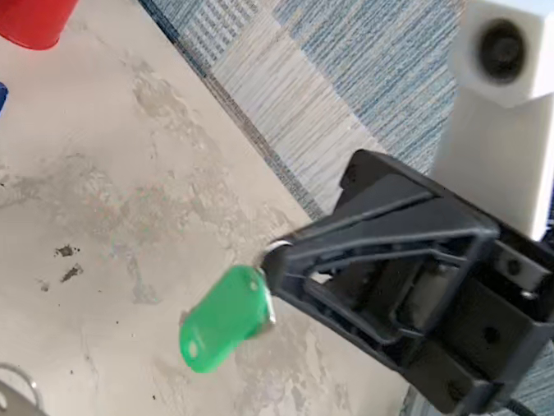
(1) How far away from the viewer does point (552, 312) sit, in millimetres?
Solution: about 222 millimetres
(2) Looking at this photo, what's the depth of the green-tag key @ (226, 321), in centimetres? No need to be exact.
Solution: about 20 centimetres
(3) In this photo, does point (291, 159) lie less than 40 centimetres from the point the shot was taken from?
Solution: no
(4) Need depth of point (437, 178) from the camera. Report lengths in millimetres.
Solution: about 271 millimetres
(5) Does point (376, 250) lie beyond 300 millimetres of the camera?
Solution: no
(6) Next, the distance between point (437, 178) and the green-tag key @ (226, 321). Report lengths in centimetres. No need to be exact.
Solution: about 12 centimetres
